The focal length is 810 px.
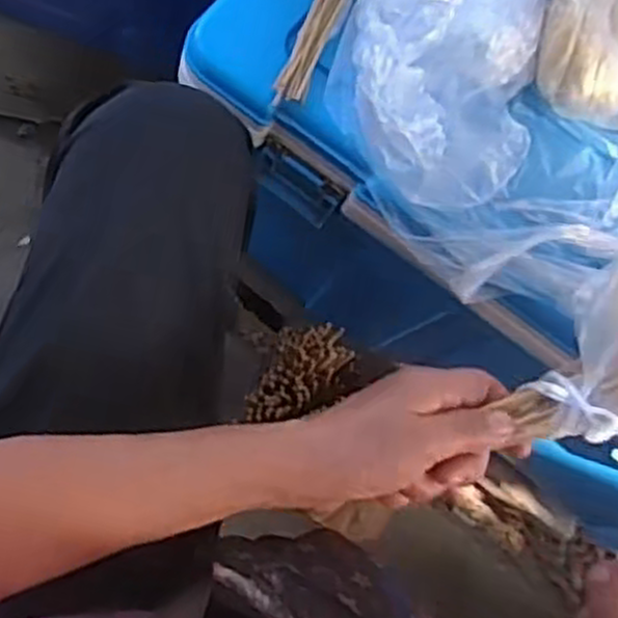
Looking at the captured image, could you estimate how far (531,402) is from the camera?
0.482 m

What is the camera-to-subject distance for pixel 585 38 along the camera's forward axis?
0.515 metres

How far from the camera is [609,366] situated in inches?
17.98

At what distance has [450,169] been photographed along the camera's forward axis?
0.537 m

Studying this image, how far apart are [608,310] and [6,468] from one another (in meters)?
0.309

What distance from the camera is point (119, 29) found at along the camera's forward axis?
2.609 feet

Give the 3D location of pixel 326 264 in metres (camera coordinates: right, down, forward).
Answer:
(0.016, -0.053, 0.914)

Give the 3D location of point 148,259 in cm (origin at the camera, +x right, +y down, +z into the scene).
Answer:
(-9.3, -2.9, 46.0)

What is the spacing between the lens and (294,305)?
3.066ft

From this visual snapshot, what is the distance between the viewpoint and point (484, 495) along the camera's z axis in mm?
956

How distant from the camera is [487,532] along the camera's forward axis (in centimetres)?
95.9

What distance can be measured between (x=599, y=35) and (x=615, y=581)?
0.315 metres

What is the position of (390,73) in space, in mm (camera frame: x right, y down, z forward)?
(48, -143, 489)

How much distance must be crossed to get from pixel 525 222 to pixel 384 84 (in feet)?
0.431

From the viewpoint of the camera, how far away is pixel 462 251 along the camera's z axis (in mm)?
539
